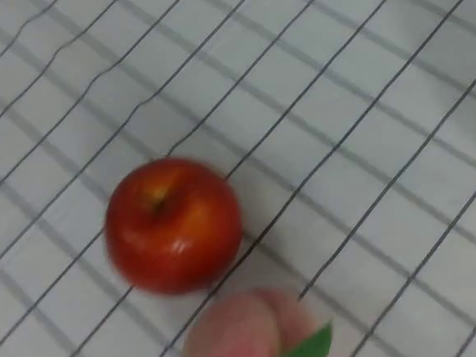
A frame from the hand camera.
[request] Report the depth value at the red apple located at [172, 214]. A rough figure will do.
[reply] 0.43 meters.
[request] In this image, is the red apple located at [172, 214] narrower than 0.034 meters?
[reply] Nope.
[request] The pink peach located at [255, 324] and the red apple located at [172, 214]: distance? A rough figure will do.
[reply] 0.09 meters.
